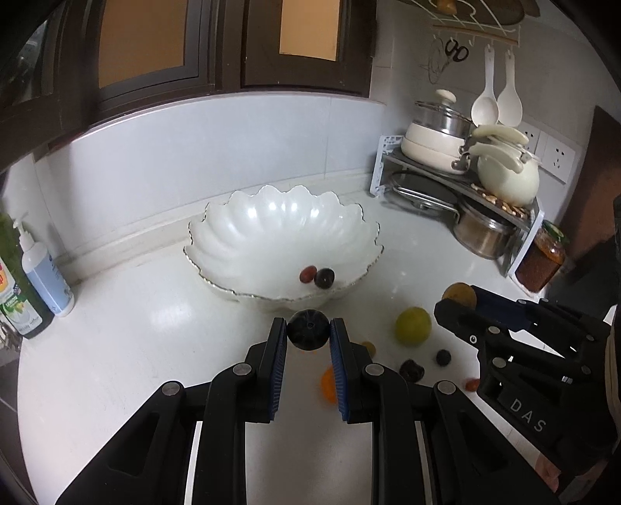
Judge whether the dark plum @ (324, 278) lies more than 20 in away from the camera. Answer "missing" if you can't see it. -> Nope
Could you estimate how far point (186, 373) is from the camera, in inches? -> 8.9 in
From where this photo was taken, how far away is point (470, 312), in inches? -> 4.5 in
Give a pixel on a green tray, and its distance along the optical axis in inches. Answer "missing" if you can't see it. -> missing
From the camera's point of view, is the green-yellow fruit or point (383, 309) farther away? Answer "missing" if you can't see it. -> Point (383, 309)
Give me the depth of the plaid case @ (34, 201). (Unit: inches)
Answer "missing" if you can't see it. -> missing
